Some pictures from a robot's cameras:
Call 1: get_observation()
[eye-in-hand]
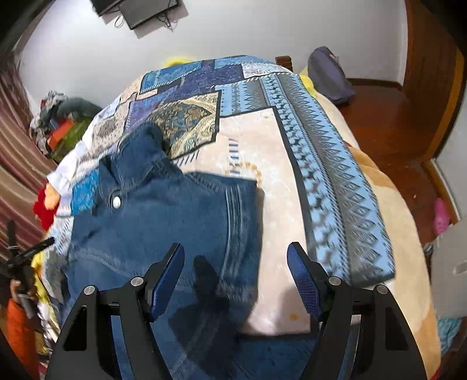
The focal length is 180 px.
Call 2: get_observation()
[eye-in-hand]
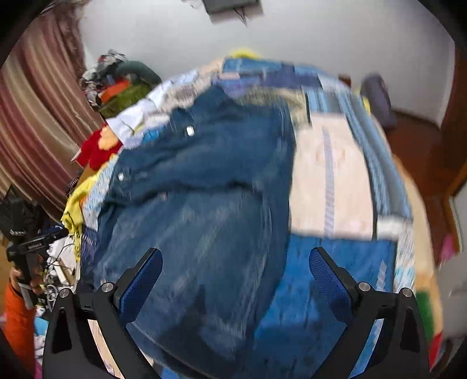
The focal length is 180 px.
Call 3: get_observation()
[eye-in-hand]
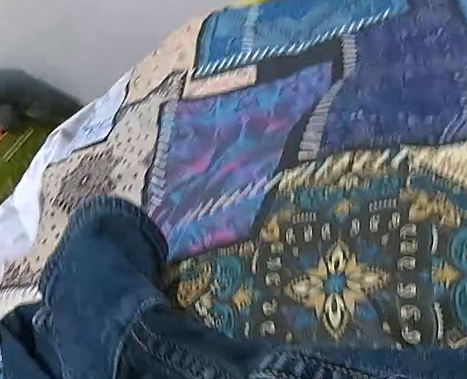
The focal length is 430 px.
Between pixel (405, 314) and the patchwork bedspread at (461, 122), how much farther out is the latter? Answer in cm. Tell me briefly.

About 7.3 centimeters further away.

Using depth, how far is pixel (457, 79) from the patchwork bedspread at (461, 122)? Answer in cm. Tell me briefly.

Just about 5.7 centimeters.

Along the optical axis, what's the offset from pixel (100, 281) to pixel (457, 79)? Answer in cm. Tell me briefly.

by 6.0 centimeters

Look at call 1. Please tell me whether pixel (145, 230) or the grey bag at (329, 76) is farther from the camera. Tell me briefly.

The grey bag at (329, 76) is deeper.

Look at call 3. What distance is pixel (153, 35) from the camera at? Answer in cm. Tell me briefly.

Maybe 135.9 centimeters.

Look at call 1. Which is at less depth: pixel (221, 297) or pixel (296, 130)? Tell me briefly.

That would be pixel (221, 297).

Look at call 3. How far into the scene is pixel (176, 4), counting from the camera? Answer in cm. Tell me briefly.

Roughly 127.1 centimeters.

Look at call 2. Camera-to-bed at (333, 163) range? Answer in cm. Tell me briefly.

Around 25.4 centimeters.

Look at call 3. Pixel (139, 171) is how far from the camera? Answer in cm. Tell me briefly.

About 45.5 centimeters from the camera.

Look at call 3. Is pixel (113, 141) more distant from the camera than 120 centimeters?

No.

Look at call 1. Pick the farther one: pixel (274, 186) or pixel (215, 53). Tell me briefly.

Pixel (215, 53) is deeper.

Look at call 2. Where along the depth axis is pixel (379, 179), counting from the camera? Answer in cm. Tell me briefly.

Its depth is about 20.8 centimeters.

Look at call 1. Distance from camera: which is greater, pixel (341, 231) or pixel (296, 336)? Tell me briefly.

Pixel (341, 231) is further.

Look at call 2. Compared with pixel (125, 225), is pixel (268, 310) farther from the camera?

No.

